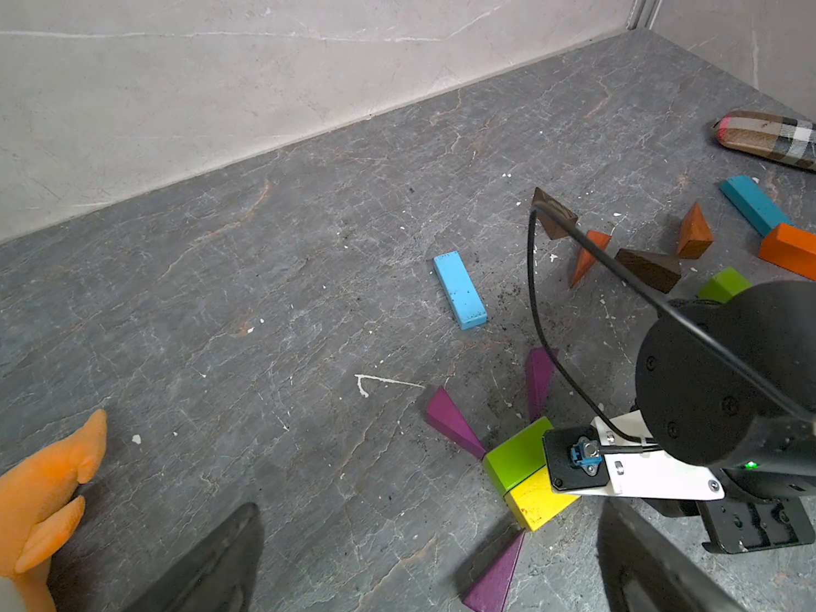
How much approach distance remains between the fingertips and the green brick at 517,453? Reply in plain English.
Still 6.0 in.

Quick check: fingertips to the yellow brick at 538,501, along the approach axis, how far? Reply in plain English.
4.9 in from the fingertips.

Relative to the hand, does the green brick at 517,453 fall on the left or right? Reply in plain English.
I'd say right.

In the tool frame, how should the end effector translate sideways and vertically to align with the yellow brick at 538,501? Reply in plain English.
Move 3.2 in to the right and 5.9 in down.

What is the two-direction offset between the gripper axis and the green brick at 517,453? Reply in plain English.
The in-plane displacement from the gripper axis to the green brick at 517,453 amounts to 2.7 in to the right and 5.2 in down.

